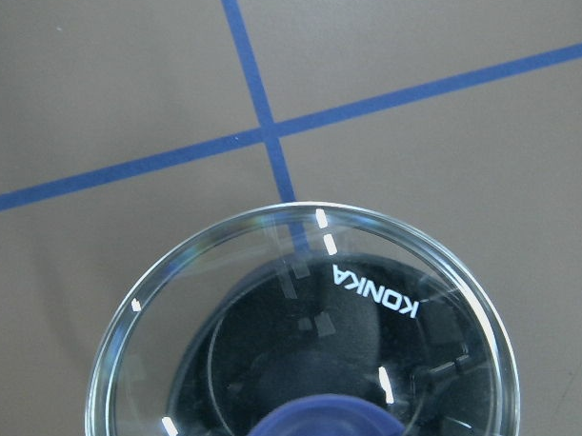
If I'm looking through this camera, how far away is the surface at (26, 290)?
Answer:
29 centimetres
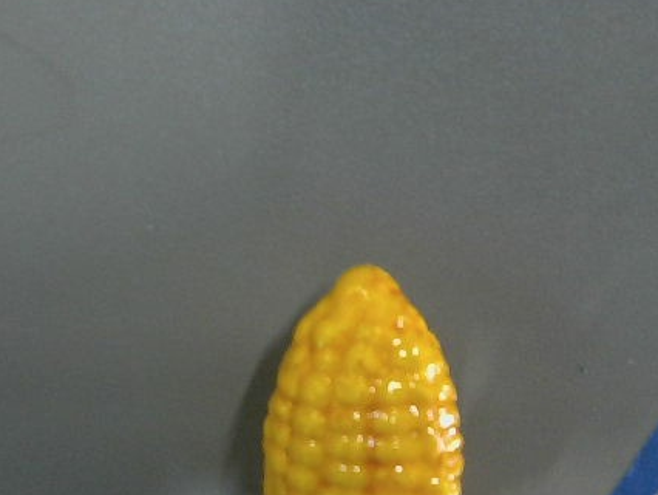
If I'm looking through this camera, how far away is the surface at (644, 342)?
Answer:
16 centimetres
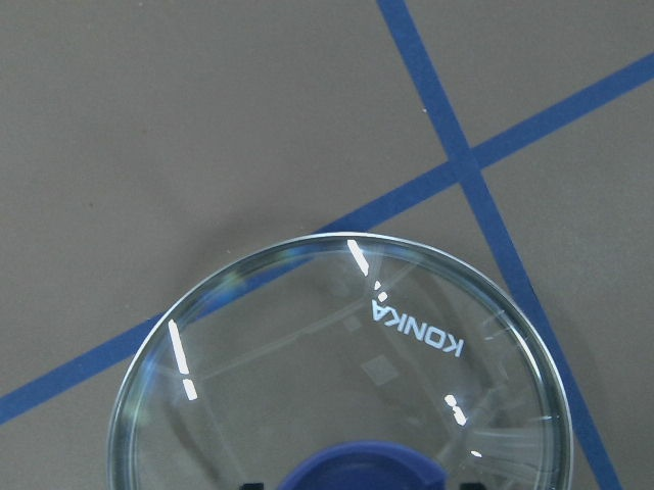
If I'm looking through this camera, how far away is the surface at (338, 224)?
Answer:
20 centimetres
